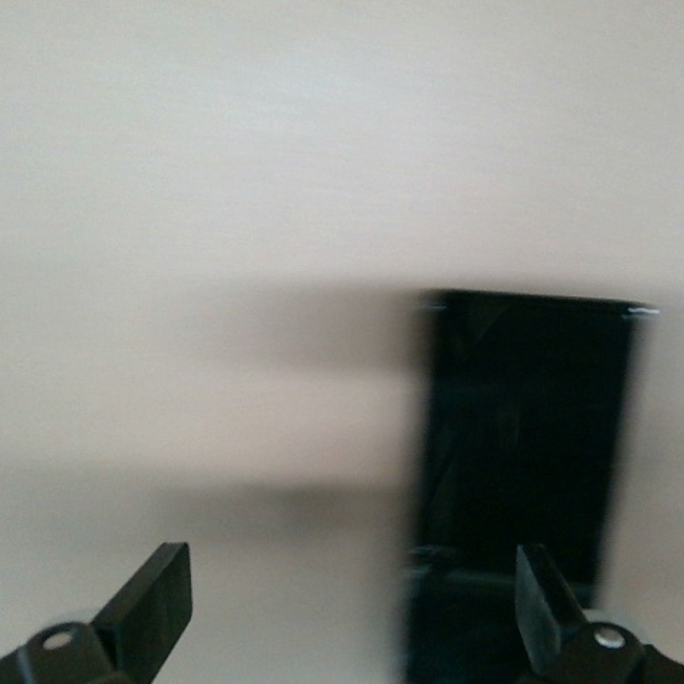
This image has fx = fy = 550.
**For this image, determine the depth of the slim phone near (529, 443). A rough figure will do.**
Seen from the camera, the slim phone near (529, 443) lies at a depth of 184 millimeters.

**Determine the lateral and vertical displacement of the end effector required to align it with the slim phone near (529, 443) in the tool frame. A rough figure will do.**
The alignment correction needed for the slim phone near (529, 443) in gripper coordinates is 57 millimeters to the right and 28 millimeters up.

